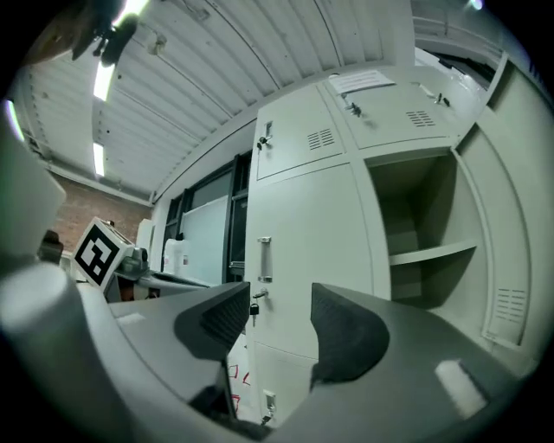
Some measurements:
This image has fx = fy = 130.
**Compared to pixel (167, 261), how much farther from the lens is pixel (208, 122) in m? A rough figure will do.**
0.4

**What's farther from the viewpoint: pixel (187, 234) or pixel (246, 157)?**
pixel (187, 234)

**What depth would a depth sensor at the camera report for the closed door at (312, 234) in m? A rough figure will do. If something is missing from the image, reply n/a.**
0.3

